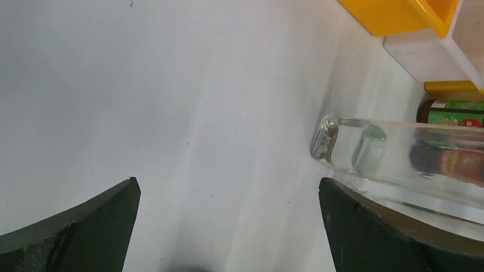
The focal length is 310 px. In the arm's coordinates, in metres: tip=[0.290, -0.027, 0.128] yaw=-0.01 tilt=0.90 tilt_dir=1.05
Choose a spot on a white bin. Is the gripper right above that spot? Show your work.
White bin: pixel (431, 58)
Spot straight below the gripper: (151, 156)
Error right in the picture ~ 0.347 m
Error up in the picture ~ 0.097 m
Picture right, in the arm's axes = (cos(yaw), sin(yaw)) = (cos(-0.01), sin(-0.01)) = (1.000, -0.010)
Picture up, in the arm's axes = (-sin(yaw), cos(yaw)) = (0.010, 1.000)
Move = error right * picture right + error up * picture up = 0.347 * (1.000, -0.010) + 0.097 * (0.010, 1.000) = (0.348, 0.094) m
Goal = tip + move = (0.290, -0.027) + (0.348, 0.094) = (0.638, 0.067) m
Length of the move = sqrt(0.348**2 + 0.094**2) = 0.360 m
Lined up (within 0.02 m)? 0.360 >= 0.02, so no
